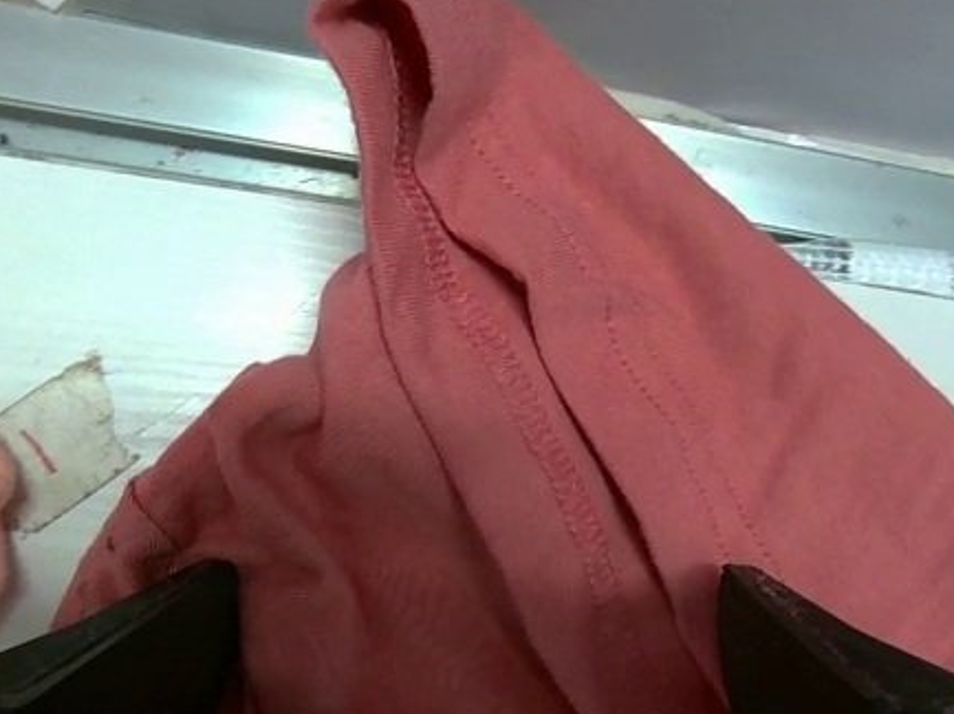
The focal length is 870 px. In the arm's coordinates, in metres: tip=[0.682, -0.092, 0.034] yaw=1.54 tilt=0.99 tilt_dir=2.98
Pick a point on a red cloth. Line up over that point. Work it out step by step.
Red cloth: pixel (576, 395)
Going straight down, the gripper lands at: (471, 583)
Gap right in the picture ≈ 0.016 m
Gap up in the picture ≈ 0.032 m
Picture right, in the arm's axes = (cos(yaw), sin(yaw)) = (cos(1.54), sin(1.54)) = (0.031, 1.000)
Picture up, in the arm's axes = (-sin(yaw), cos(yaw)) = (-1.000, 0.031)
Move = gap right * picture right + gap up * picture up = 0.016 * (0.031, 1.000) + 0.032 * (-1.000, 0.031) = (-0.032, 0.017) m
Target = tip + move = (0.682, -0.092) + (-0.032, 0.017) = (0.650, -0.075) m
Length of the move = sqrt((-0.032)^2 + 0.017^2) = 0.036 m
Lined up before moving (within 0.02 m)? 0.036 >= 0.02, so no
